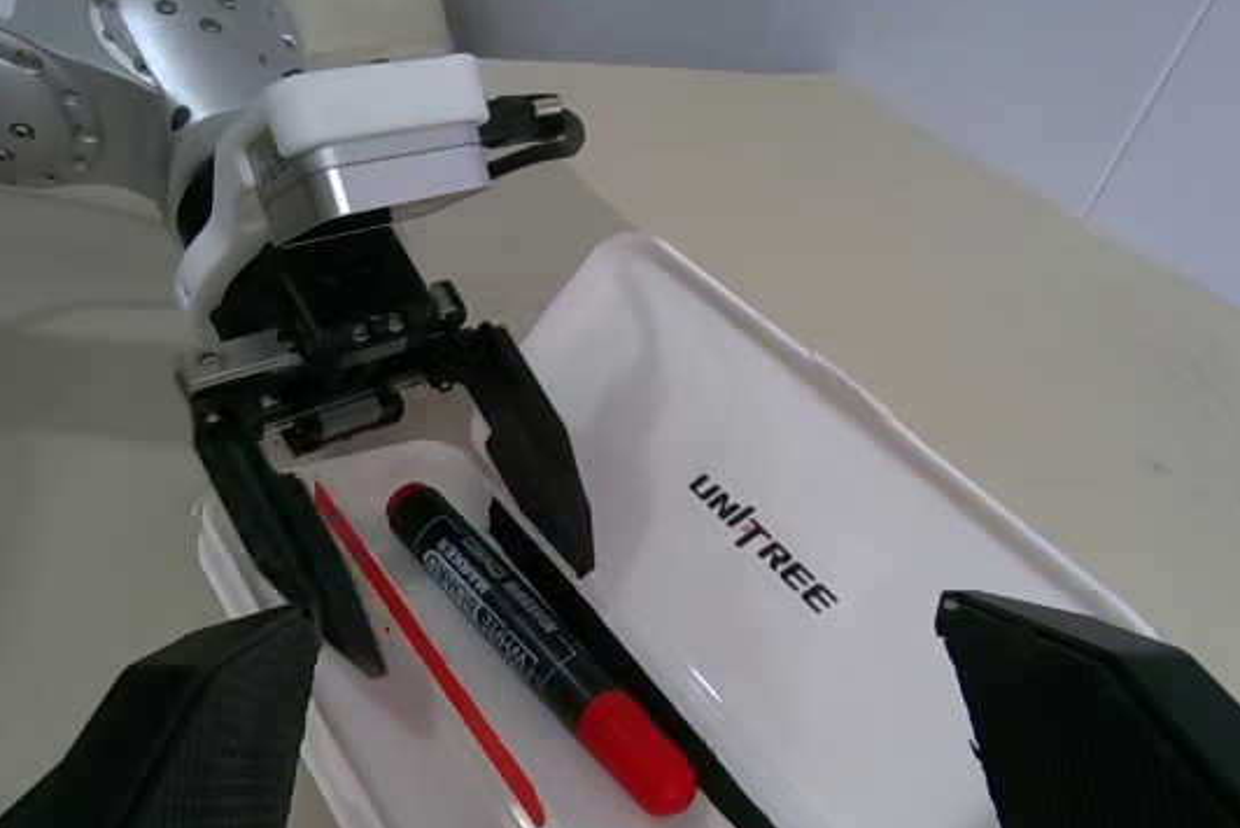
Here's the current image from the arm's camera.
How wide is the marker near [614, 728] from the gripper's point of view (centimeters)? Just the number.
1.8
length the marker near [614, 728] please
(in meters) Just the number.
0.126
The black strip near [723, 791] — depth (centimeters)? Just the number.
24.6
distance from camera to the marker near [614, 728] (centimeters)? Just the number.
24.5
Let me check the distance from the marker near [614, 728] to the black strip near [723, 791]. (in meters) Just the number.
0.034
